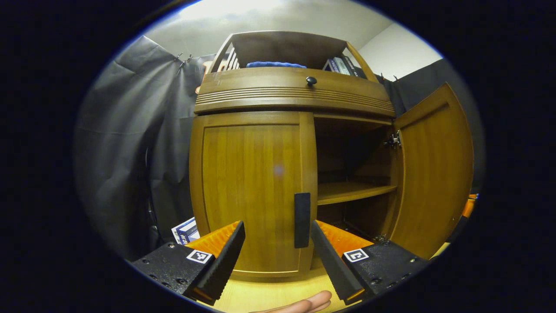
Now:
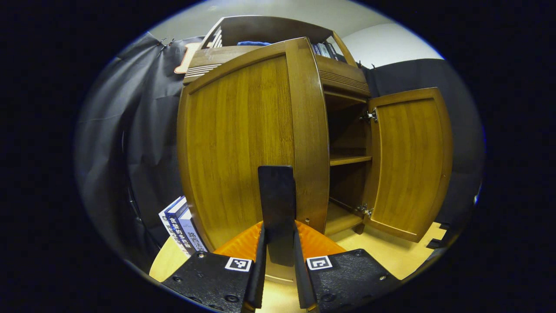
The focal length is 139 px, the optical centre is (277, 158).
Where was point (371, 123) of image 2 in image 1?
[397, 148]
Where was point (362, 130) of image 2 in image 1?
[387, 157]
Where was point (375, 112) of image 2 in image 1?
[399, 135]
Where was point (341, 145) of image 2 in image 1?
[366, 173]
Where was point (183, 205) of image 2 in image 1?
[193, 226]
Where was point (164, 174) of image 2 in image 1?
[185, 191]
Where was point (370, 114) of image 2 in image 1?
[395, 139]
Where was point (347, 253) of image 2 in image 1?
on the gripper
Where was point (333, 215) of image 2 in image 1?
hidden
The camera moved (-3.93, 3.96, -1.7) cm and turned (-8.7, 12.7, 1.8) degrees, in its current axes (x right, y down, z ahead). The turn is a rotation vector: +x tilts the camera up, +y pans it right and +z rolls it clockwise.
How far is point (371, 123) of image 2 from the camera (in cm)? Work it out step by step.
Match in image 1: (397, 148)
Lens distortion: too large to triangulate
Estimated depth: about 35.1 cm
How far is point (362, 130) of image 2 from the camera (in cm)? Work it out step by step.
Match in image 1: (387, 157)
Lens distortion: too large to triangulate
Estimated depth: about 40.5 cm
